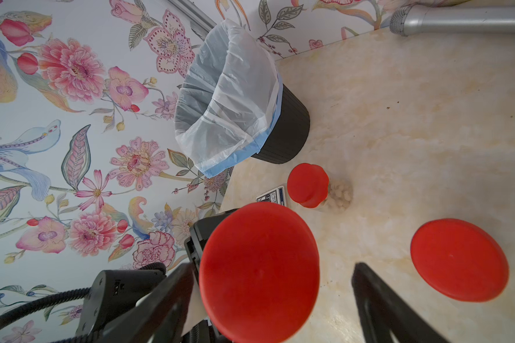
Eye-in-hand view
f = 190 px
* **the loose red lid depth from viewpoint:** 177 millimeters
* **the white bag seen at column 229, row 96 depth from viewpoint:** 322 millimeters
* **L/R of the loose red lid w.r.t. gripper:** right
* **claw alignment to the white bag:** left 74 millimeters / up 41 millimeters
